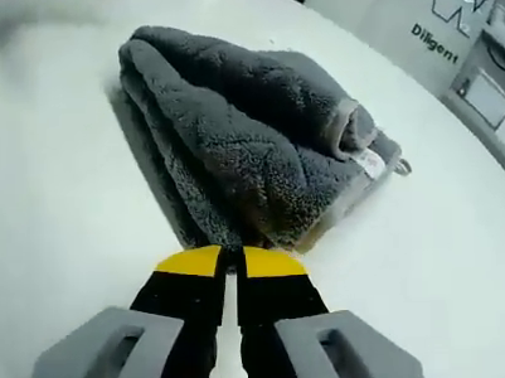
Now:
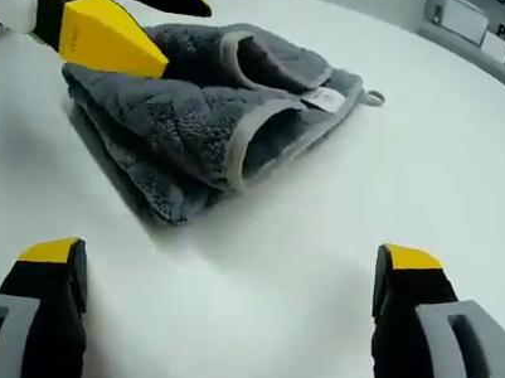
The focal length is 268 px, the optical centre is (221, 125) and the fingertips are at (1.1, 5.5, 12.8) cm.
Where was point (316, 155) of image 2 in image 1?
[347, 215]
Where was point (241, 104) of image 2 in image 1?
[335, 184]
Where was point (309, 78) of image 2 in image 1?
[362, 140]
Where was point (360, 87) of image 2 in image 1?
[398, 156]
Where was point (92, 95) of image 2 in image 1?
[159, 101]
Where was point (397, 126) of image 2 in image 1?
[416, 200]
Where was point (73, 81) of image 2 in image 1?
[132, 69]
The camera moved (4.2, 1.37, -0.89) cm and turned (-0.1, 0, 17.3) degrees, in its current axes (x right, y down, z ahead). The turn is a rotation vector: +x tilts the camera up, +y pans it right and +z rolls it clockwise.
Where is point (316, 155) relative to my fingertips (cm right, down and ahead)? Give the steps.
In image 1: (347, 215)
Lens distortion: too large to triangulate
Depth ≈ 19.2 cm
Right of the camera ≈ 7.1 cm
Down from the camera ≈ 2.3 cm
From the fingertips = (right, down, depth) - fingertips = (7.1, 2.3, 19.2) - (1.1, 5.5, 12.8) = (6.0, -3.2, 6.4) cm
If I closed now, would that point be between the fingertips? no
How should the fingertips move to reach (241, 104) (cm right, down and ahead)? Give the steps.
In image 1: (335, 184)
Lens distortion: too large to triangulate
Depth ≈ 10.6 cm
Right of the camera = (x - centre x) · depth / focal length = (241 - 221) · 10.6 / 268 = 0.8 cm
Down from the camera = (y - centre y) · depth / focal length = (104 - 125) · 10.6 / 268 = -0.8 cm
From the fingertips = (right, down, depth) - fingertips = (0.8, -0.8, 10.6) - (1.1, 5.5, 12.8) = (-0.3, -6.3, -2.2) cm
If I closed now, would that point be between the fingertips? no
